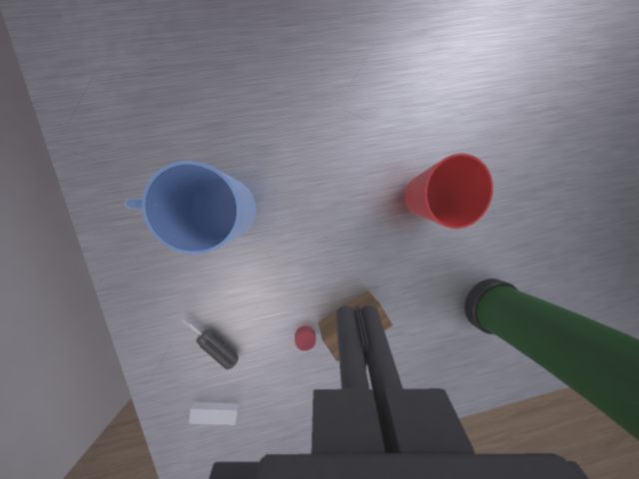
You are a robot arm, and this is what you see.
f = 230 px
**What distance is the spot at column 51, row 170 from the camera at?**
Roughly 54.2 cm

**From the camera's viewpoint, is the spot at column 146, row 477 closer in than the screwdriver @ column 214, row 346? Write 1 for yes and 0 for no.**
0

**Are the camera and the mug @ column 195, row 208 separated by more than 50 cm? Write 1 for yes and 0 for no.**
0

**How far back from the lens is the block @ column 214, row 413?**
Roughly 34.7 cm

